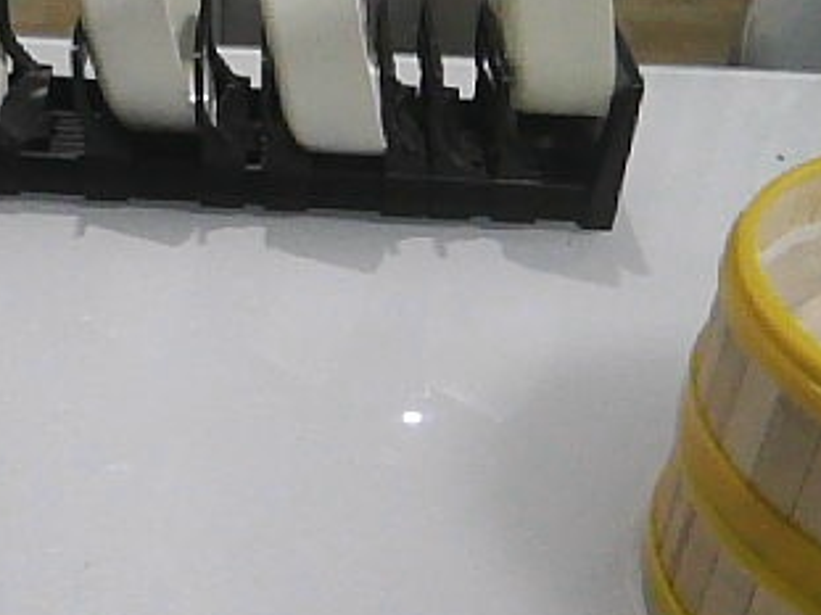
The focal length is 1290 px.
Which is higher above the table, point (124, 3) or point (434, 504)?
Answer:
Point (124, 3).
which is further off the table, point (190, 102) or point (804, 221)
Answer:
Point (804, 221).
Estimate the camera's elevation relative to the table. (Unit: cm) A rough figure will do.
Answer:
About 32 cm.
